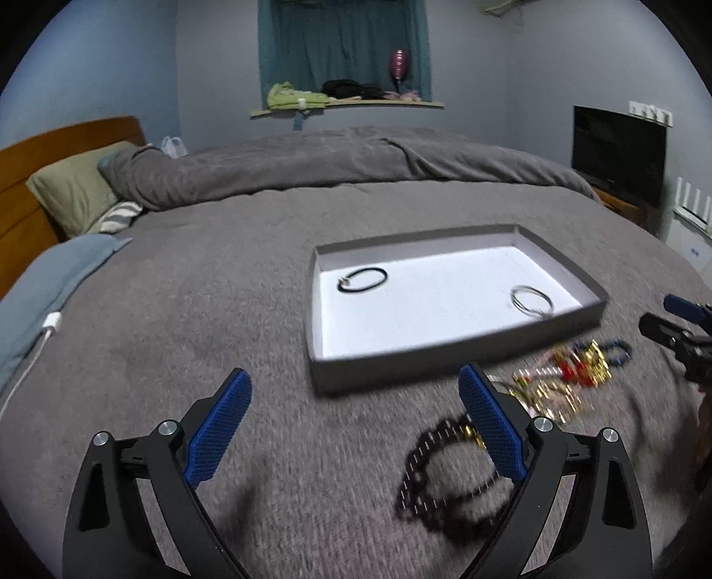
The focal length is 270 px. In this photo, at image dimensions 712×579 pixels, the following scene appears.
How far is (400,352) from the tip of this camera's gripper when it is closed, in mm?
51

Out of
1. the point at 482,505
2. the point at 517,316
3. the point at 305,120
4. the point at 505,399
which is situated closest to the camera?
the point at 505,399

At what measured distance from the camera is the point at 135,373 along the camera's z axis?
204 millimetres

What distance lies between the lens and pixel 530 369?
0.594 ft

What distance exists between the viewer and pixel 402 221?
46.9cm

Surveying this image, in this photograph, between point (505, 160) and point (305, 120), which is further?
point (305, 120)

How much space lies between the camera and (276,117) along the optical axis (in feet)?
5.962

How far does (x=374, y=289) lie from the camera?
0.300m

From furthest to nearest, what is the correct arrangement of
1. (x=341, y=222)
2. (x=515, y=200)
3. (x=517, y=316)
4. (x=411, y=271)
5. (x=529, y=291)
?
(x=515, y=200) > (x=341, y=222) > (x=411, y=271) > (x=529, y=291) > (x=517, y=316)

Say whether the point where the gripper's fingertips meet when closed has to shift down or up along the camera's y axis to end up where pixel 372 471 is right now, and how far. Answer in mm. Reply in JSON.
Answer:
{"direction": "down", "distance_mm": 67}

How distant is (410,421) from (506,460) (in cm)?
10.7

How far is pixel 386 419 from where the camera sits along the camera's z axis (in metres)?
0.167

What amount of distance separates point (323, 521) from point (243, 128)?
244.4 centimetres

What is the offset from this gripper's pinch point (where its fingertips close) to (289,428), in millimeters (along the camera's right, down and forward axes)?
(-45, 55, 34)

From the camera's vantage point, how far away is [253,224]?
0.516 m

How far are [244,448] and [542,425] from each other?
163 millimetres

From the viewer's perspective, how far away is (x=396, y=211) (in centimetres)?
51.1

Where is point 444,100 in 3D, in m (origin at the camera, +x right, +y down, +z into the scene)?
(0.762, -1.679, 1.852)

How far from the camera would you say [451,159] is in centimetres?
71.3

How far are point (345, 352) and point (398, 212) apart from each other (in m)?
0.358

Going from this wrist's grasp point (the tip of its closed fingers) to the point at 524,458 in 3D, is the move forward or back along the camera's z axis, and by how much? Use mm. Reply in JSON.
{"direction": "back", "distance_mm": 75}

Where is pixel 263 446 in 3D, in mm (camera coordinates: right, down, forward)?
(-59, 96, 149)

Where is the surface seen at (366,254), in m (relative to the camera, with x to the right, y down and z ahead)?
(0.013, -0.051, 0.340)

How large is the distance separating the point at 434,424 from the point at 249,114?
2410 mm

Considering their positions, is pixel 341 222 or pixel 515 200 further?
pixel 515 200

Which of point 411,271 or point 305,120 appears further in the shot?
point 305,120

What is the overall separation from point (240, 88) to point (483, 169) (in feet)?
6.729
